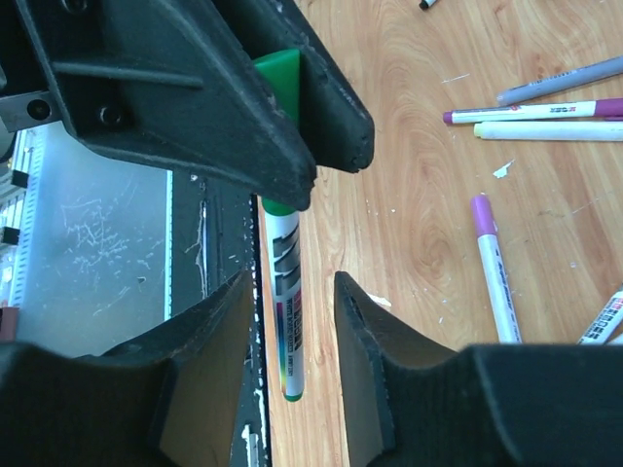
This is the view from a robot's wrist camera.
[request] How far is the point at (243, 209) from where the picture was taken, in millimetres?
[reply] 405 mm
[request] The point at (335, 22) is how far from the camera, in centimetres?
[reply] 40.2 cm
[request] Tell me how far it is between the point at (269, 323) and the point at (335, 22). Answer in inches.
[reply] 12.6 in
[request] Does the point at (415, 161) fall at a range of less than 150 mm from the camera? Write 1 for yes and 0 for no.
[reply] 0
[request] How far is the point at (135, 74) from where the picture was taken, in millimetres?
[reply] 94 mm
